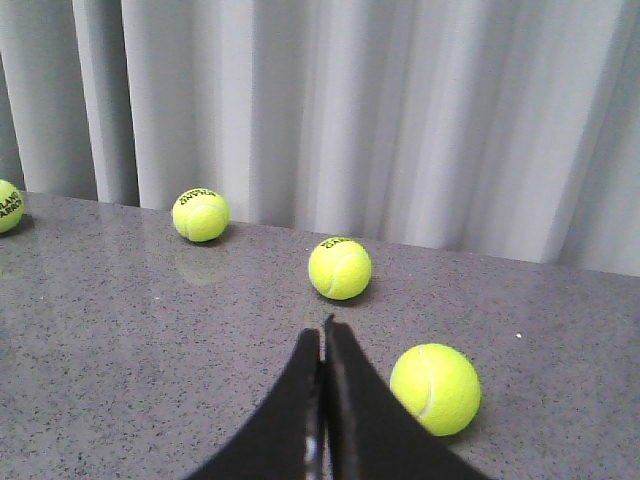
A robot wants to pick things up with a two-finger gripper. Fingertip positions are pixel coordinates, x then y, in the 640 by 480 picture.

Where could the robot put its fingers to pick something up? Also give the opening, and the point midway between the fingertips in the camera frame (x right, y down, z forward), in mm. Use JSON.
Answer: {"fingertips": [[299, 266], [380, 275]], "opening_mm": 87, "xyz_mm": [25, 46, 524]}

